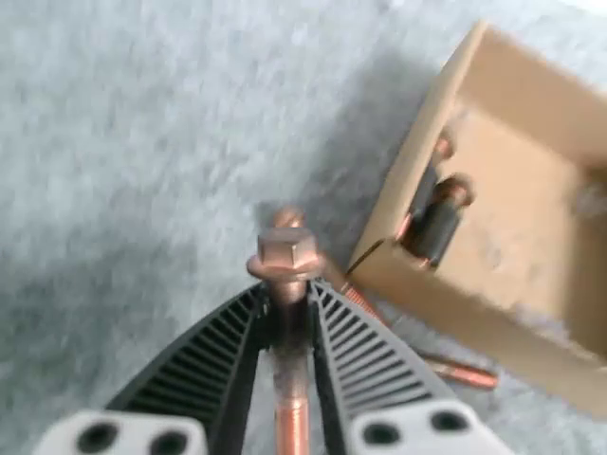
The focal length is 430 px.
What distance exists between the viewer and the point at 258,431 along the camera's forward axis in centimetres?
17.0

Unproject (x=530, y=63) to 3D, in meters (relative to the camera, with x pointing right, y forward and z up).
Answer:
(0.141, 0.266, 0.100)

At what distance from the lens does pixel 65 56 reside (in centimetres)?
22.7

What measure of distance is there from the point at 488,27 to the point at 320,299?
0.759ft

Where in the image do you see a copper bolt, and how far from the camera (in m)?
(286, 258), 0.108 m

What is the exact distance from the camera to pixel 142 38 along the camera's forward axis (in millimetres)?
246

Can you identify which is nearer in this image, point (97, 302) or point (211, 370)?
point (211, 370)

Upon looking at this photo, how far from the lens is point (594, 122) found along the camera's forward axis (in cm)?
27.1

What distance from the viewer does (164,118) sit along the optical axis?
0.225 metres

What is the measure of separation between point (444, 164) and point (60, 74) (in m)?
0.217

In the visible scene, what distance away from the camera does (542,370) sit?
0.198 metres

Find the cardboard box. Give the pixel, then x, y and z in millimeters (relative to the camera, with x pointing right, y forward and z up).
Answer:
[455,302], at (66, 184, -33)

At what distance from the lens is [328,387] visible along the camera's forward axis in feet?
0.298

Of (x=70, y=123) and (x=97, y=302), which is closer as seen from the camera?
(x=97, y=302)

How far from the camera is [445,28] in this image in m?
0.322

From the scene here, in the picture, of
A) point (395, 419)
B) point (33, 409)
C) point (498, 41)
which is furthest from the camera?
point (498, 41)

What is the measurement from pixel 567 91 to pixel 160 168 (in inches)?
9.73

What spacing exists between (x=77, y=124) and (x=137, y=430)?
0.182m

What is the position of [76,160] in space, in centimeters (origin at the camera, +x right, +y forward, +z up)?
(-10.6, 20.2, 3.1)
